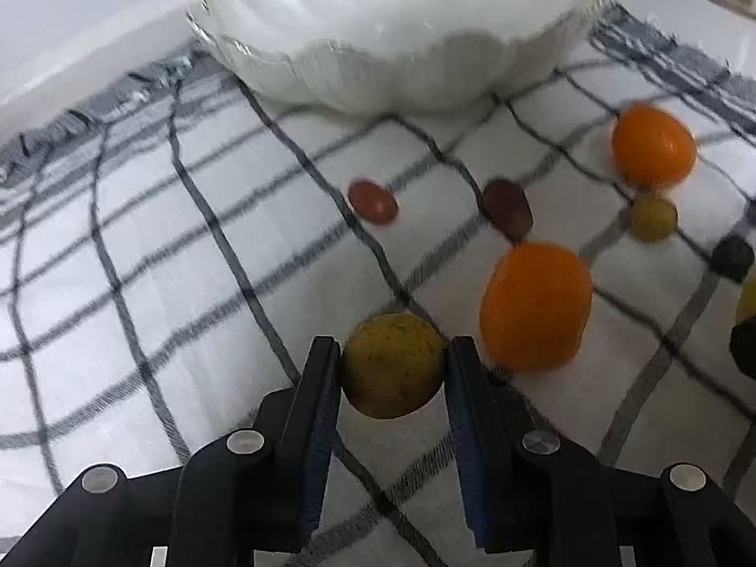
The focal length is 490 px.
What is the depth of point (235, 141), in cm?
28.3
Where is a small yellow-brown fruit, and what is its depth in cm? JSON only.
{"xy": [394, 363], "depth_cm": 10.8}
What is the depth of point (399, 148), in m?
0.261
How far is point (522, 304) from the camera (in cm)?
14.8
